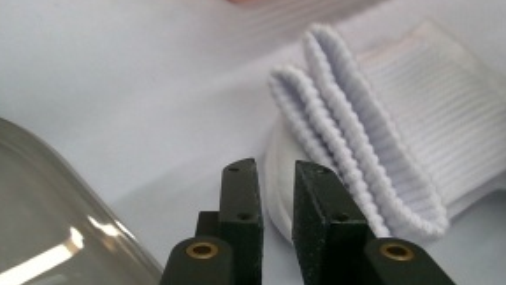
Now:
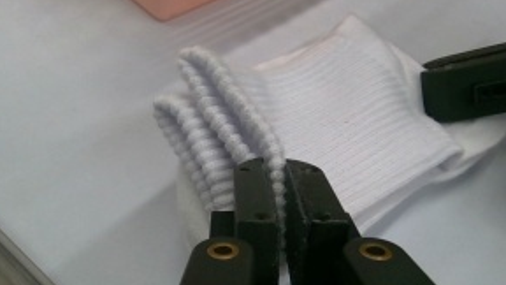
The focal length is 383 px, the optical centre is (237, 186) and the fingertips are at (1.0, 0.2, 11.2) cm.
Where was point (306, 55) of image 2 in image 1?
[381, 54]
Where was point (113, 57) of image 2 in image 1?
[188, 29]
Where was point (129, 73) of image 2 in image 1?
[204, 48]
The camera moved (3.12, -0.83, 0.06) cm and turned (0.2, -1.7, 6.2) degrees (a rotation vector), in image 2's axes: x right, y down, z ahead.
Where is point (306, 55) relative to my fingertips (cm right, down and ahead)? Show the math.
Same point in image 1: (381, 54)
Lens distortion: small
With the camera's turn undone = (381, 54) rotated by (-0.2, 1.7, -6.2) degrees = (379, 38)
Shift in x = 379 - 306 = 73 px
Pixels from centre = 379 - 237 = 142 px
Depth = (focal length * move right - pixels from centre * move ahead) / shift = (383 * 3.12 - 142 * 0.06) / 73 = (1194.96 - 8.52) / 73 = 1186.44 / 73 = 16.3 cm
Right of the camera = (x - centre x) * depth / focal length = (306 - 237) * 16.3 / 383 = 2.9 cm
Down from the camera = (y - centre y) * depth / focal length = (55 - 186) * 16.3 / 383 = -5.6 cm
Offset = (right, down, depth) - fingertips = (2.9, -5.6, 16.3) - (1.0, 0.2, 11.2) = (1.9, -5.8, 5.1) cm
Is that point where the fingertips would close? no
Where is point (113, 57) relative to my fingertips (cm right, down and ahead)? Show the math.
Same point in image 1: (188, 29)
Lens distortion: small
With the camera's turn undone = (188, 29) rotated by (-0.2, 1.7, -6.2) degrees = (183, 37)
Shift in x = 183 - 113 = 70 px
Pixels from centre = 183 - 237 = -54 px
Depth = (focal length * move right - pixels from centre * move ahead) / shift = (383 * 3.12 - (-54) * 0.06) / 70 = (1194.96 - (-3.24)) / 70 = 1198.2 / 70 = 17.1 cm
Right of the camera = (x - centre x) * depth / focal length = (113 - 237) * 17.1 / 383 = -5.5 cm
Down from the camera = (y - centre y) * depth / focal length = (57 - 186) * 17.1 / 383 = -5.8 cm
Offset = (right, down, depth) - fingertips = (-5.5, -5.8, 17.1) - (1.0, 0.2, 11.2) = (-6.5, -6.0, 5.9) cm
Is that point where the fingertips would close? no
